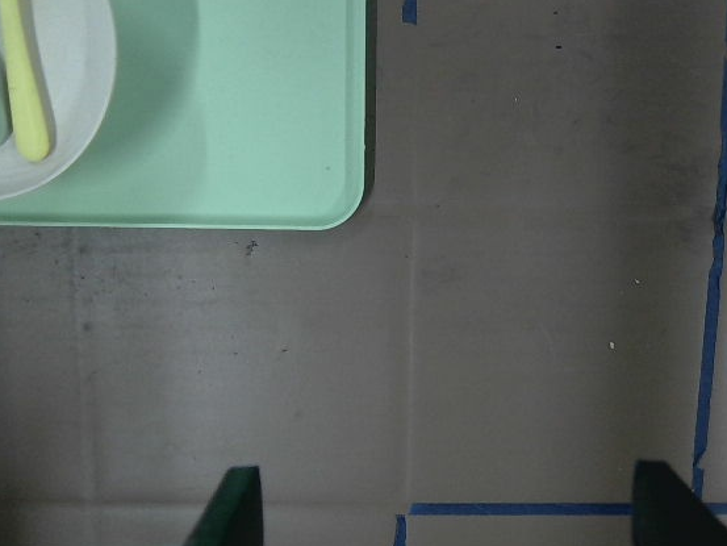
Input: Compared with the jaws, is the plate near 72,37 on the left or the right?
Output: Left.
Input: How far is it, along the gripper's heading, from the fingertips to the plate near 72,37? (Unit: mm) Roughly is fine.
Output: 279 millimetres.
